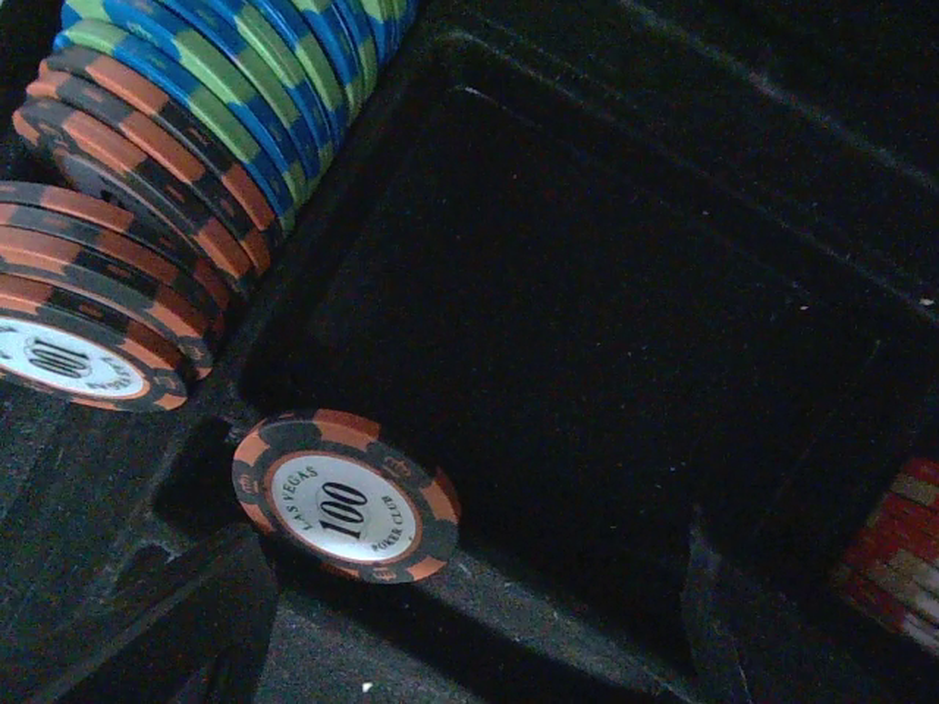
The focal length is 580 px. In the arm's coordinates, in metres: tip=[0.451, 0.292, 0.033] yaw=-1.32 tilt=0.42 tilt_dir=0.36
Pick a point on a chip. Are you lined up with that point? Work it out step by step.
Chip: at (320, 480)
Spot straight below the gripper: (480, 529)
Error right in the picture ~ -0.026 m
Error up in the picture ~ 0.013 m
Picture right, in the arm's axes = (cos(yaw), sin(yaw)) = (cos(-1.32), sin(-1.32)) = (0.248, -0.969)
Picture up, in the arm's axes = (-sin(yaw), cos(yaw)) = (0.969, 0.248)
Move = error right * picture right + error up * picture up = -0.026 * (0.248, -0.969) + 0.013 * (0.969, 0.248) = (0.006, 0.028) m
Target = tip + move = (0.451, 0.292) + (0.006, 0.028) = (0.457, 0.320) m
Distance to move = sqrt(0.006**2 + 0.028**2) = 0.029 m
Lined up (within 0.02 m)? 0.029 >= 0.02, so no
